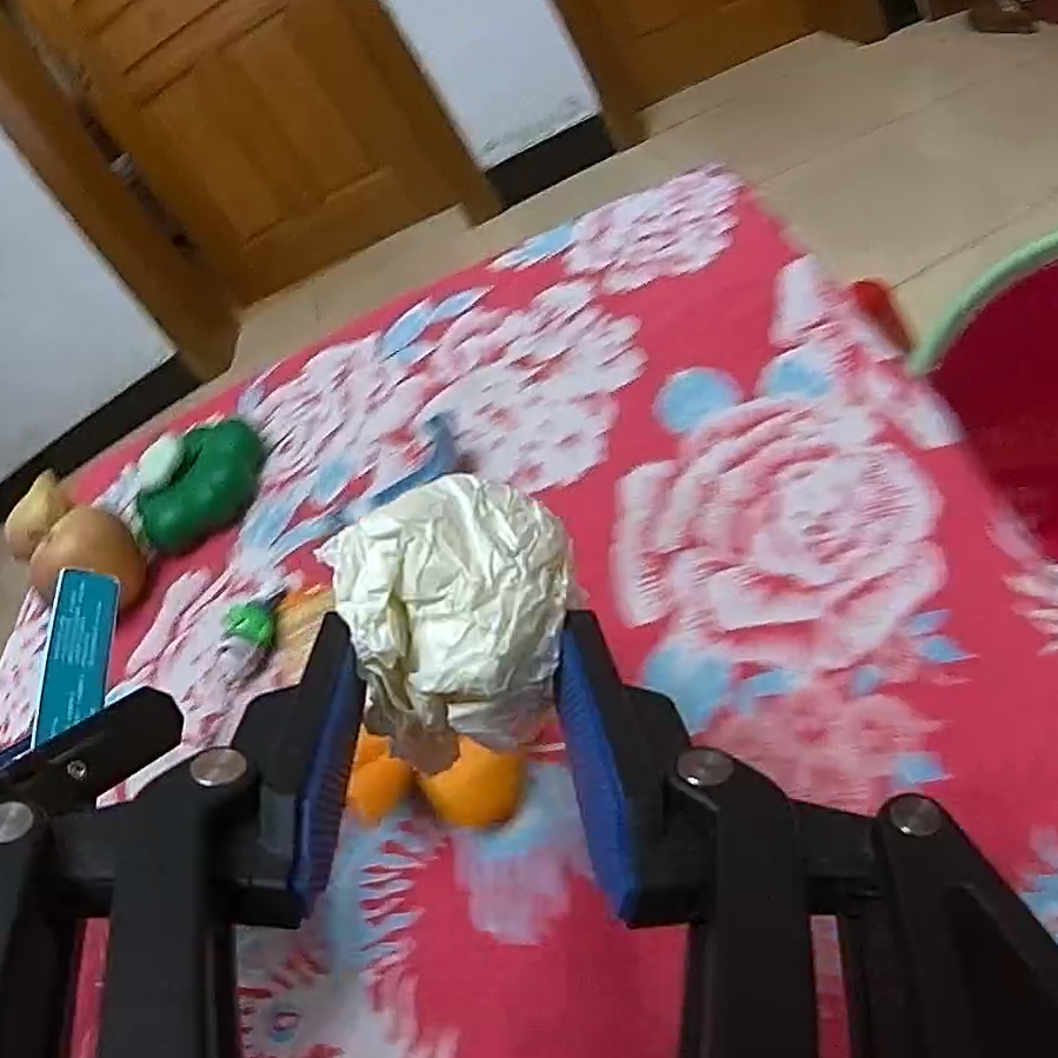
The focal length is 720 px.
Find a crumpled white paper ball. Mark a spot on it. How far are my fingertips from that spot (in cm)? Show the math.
Where the fingertips would meet: pixel (461, 649), depth ≈ 12.9 cm
Crumpled white paper ball: pixel (454, 597), depth ≈ 11.8 cm
Forward = object depth - fingertip depth = 11.8 - 12.9 = -1.1 cm
Right of the fingertips ≈ -0.1 cm
Down from the fingertips ≈ -1.2 cm
Straight-line distance = √(forward² + right² + down²) = √((-1.1)² + (-0.1)² + (-1.2)²) = 1.6 cm
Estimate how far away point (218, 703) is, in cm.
29.3
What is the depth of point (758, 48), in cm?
185.8
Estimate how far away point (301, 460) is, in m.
0.397
